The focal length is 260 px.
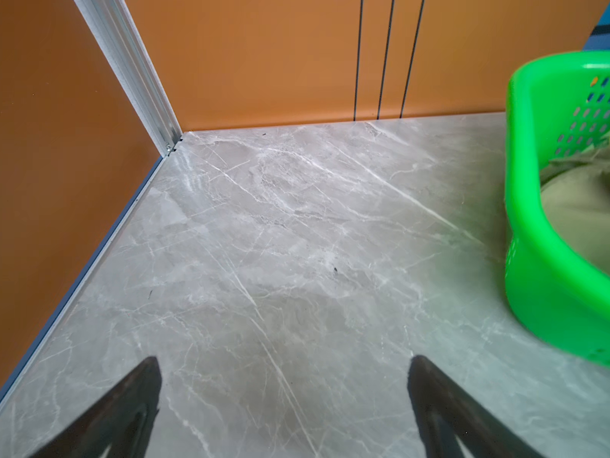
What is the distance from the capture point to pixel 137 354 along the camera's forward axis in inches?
8.29

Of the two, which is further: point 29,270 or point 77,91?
point 77,91

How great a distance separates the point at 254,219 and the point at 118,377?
0.18 m

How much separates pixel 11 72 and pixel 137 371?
348 millimetres

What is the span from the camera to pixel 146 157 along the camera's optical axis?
0.43 meters

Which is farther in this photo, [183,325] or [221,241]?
[221,241]

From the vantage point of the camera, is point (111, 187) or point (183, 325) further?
point (111, 187)

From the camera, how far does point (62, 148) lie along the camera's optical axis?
28.6 cm

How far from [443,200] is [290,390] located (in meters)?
0.23

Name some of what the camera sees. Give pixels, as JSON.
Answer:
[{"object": "basket", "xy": [547, 277]}]

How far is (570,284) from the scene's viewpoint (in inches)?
5.04

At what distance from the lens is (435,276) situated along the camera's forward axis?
23.3 cm

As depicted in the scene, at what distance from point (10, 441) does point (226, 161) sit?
0.32 meters

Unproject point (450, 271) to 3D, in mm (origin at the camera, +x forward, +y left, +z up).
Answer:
(235, -126, -34)

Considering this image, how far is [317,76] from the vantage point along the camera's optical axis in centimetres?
39.0

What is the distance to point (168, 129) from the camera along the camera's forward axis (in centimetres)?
44.4

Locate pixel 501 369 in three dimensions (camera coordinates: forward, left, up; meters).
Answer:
(0.190, -0.135, -0.091)

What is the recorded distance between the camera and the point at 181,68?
391 mm
